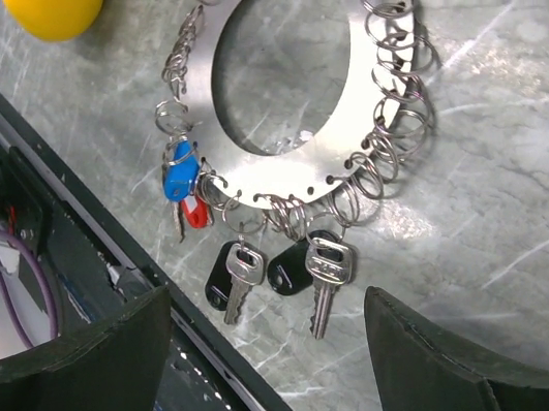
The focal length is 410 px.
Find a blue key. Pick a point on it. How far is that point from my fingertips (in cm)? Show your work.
Where the fingertips would meet: at (266, 296), depth ≈ 14.9 cm
Blue key: at (182, 176), depth ≈ 23.9 cm
Forward = object depth - fingertip depth = 23.9 - 14.9 = 9.0 cm
Right of the fingertips ≈ -5.2 cm
Down from the fingertips ≈ -6.0 cm
Total distance = √(forward² + right² + down²) = √(9.0² + (-5.2)² + (-6.0)²) = 12.0 cm
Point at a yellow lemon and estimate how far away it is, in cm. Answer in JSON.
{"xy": [51, 20], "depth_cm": 27.5}
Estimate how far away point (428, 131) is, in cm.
16.5
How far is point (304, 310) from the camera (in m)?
0.21
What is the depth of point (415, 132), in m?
0.17
